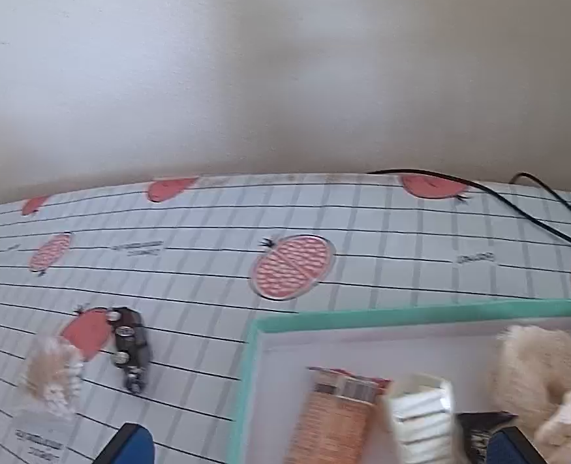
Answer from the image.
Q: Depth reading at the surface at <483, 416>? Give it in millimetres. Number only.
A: 151
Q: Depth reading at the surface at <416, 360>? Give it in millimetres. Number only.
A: 231
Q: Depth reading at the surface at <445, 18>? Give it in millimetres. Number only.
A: 320
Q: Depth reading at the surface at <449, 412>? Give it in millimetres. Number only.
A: 160
